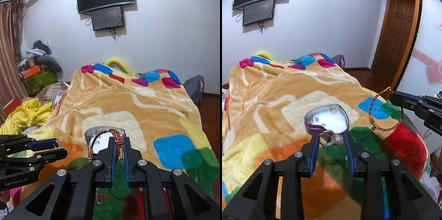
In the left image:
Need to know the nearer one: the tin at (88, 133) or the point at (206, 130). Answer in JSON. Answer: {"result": "tin at (88, 133)"}
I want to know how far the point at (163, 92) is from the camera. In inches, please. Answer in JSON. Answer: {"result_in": 24.2}
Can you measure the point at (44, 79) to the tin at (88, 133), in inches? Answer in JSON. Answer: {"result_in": 65.7}
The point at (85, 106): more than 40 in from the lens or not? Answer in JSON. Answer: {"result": false}
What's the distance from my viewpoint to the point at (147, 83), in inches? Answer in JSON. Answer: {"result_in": 28.7}
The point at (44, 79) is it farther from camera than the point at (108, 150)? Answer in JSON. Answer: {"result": true}
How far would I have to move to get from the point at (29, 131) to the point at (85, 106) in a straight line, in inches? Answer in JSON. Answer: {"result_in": 16.7}
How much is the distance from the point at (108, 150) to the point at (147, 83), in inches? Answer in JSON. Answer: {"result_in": 28.2}
